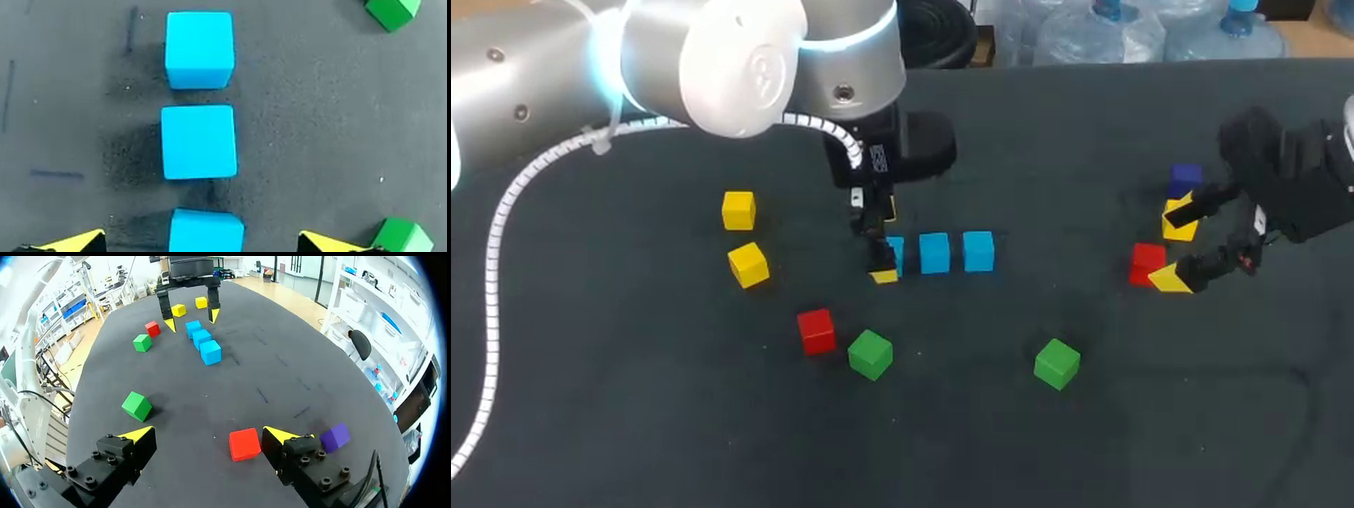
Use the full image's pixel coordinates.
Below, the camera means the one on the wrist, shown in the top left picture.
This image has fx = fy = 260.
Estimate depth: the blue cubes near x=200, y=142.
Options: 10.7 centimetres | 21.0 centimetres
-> 10.7 centimetres
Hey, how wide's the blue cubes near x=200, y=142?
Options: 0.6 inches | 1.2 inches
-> 1.2 inches
